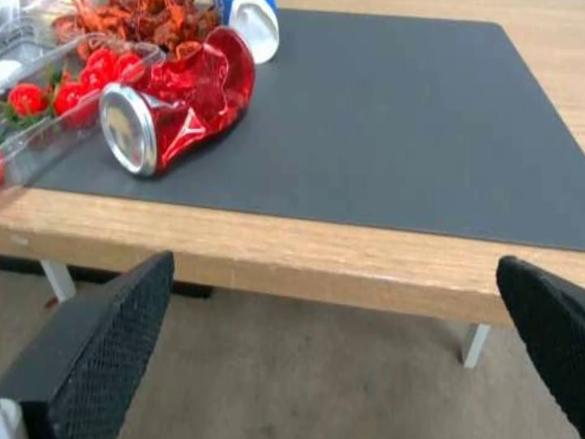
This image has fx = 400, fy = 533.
Please estimate the real-world length of the crushed red can at column 191, row 96, taking its longest visible dimension.
Options: 0.031 m | 0.259 m | 0.063 m | 0.127 m

0.127 m

For a two-finger grasp, how wide is the crushed red can at column 191, row 96?
Options: 0.063 m | 0.033 m

0.063 m

Depth of the crushed red can at column 191, row 96 from the viewer?
Options: 0.049 m | 0.162 m | 0.295 m | 0.089 m

0.295 m

